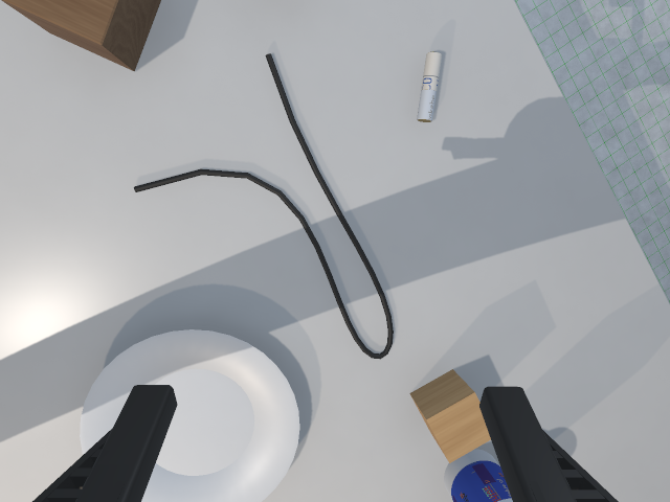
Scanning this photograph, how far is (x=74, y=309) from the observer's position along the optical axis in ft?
0.946

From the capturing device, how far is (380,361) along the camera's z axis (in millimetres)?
322

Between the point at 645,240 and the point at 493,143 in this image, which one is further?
the point at 645,240

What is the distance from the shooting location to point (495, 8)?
295 mm

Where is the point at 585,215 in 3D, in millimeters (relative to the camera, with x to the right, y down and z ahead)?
(191, -27, 326)

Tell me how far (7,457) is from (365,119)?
1.118 feet

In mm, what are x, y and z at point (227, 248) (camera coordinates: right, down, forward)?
(-74, -2, 295)

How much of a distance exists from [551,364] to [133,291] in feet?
1.046

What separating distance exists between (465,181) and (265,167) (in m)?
0.143

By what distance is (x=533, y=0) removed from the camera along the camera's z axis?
1200mm

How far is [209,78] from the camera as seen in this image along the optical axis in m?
0.278

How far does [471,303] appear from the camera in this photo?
1.063 ft

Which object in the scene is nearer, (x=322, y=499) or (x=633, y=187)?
(x=322, y=499)

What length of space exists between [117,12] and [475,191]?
24.7 cm

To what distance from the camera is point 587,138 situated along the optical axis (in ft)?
4.194

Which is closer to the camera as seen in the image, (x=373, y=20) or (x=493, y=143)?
(x=373, y=20)

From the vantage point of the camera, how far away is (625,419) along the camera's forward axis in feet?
1.170

